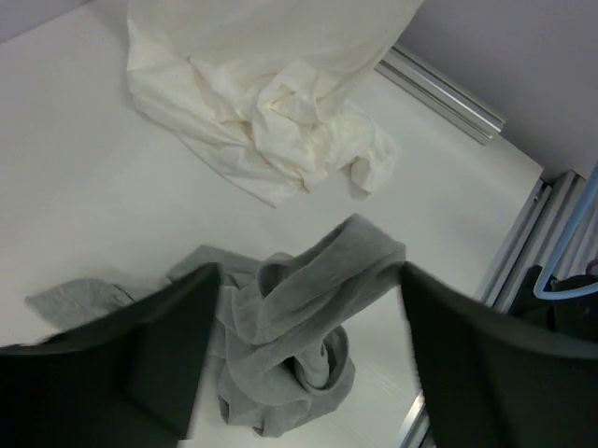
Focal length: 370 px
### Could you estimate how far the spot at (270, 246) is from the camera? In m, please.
0.452 m

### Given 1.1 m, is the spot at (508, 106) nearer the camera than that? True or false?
true

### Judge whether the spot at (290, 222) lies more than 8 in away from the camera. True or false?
true

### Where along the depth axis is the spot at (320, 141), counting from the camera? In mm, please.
487 mm

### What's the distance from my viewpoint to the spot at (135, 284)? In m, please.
0.403 m

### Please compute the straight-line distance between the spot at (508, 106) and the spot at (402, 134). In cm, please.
18.9 cm

